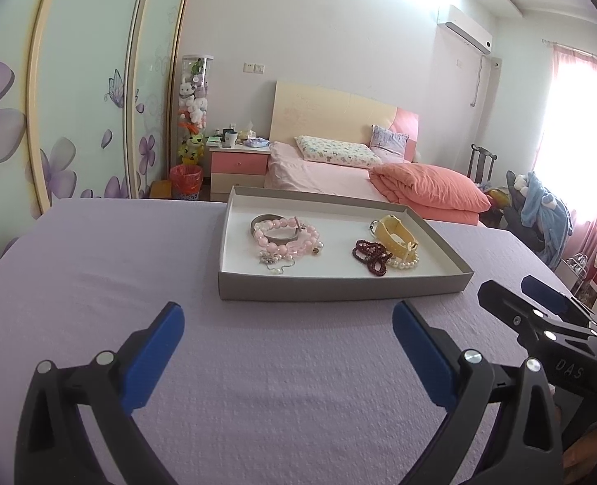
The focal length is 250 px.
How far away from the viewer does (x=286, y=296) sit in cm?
24.1

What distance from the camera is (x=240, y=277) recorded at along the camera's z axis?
21.9 centimetres

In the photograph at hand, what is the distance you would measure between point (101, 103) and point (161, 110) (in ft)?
2.99

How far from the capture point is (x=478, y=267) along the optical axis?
14.86 inches

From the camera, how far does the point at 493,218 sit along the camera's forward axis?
2.06m

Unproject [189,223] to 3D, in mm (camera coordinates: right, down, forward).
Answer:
(-153, -27, 334)

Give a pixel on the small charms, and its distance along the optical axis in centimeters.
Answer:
(272, 259), 29.3 centimeters

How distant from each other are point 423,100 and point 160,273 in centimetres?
285.4

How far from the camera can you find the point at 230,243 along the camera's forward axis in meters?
0.31

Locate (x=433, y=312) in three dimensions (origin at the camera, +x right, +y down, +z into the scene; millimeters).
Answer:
(163, 85, 266)

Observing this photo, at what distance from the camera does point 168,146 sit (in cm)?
186.5

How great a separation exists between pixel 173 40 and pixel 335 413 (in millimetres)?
2303

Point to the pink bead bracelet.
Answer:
[290, 240]

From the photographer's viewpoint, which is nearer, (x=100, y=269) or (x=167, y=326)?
(x=167, y=326)

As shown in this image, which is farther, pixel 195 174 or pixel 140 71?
pixel 195 174

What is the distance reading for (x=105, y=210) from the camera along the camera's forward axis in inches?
12.54

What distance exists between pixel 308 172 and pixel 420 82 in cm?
175.9

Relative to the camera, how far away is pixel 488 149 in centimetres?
234.6

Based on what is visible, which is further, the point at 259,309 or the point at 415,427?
the point at 259,309
